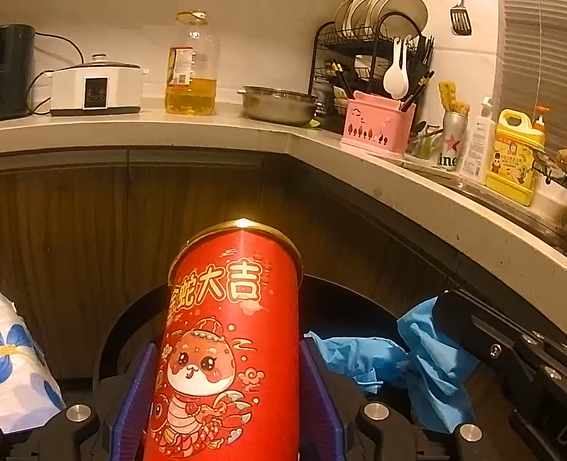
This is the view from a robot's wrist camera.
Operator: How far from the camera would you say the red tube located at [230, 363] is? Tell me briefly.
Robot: 8.7 centimeters from the camera.
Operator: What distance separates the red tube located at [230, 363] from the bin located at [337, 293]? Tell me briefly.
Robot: About 20.9 centimeters apart.
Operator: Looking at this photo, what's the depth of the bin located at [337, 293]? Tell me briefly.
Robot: It's 28.6 centimeters away.
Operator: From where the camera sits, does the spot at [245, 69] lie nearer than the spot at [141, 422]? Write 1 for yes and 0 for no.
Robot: 0
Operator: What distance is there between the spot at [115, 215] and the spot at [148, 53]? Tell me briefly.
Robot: I'd say 69.2 centimeters.
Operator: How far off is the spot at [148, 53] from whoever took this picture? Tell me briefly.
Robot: 98.2 centimeters.
